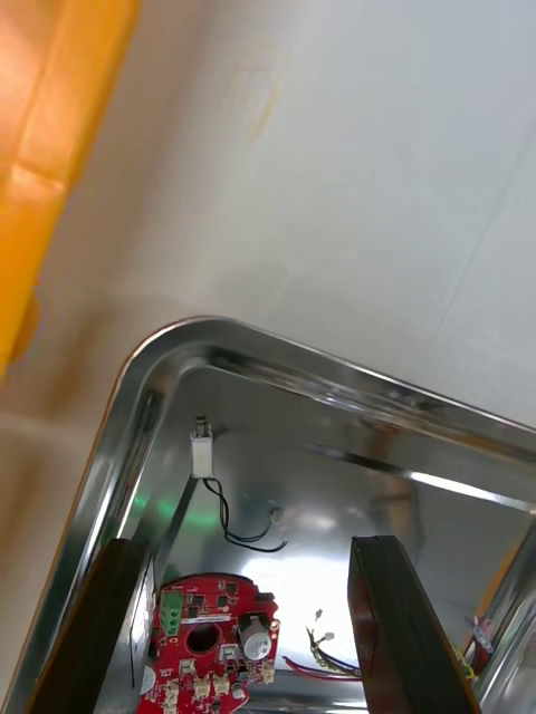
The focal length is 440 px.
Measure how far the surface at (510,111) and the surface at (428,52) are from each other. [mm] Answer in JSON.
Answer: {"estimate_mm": 55}
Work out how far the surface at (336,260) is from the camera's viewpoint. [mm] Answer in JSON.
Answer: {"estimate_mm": 222}
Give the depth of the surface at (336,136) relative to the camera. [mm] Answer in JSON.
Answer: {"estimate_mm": 207}
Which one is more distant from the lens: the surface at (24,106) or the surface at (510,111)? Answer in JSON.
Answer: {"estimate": "surface at (510,111)"}
